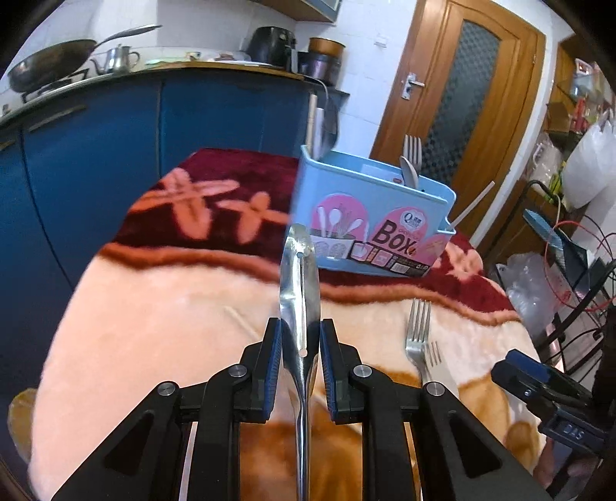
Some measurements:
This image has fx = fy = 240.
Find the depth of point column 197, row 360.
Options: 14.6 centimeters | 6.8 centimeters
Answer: 14.6 centimeters
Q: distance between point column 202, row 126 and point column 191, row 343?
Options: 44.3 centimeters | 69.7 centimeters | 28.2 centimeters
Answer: 69.7 centimeters
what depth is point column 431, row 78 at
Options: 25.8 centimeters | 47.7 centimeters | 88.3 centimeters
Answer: 88.3 centimeters
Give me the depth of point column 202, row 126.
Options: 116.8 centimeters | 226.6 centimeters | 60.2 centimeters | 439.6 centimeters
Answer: 60.2 centimeters
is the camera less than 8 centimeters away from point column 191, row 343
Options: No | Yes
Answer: No
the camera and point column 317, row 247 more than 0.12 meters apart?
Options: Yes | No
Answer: Yes
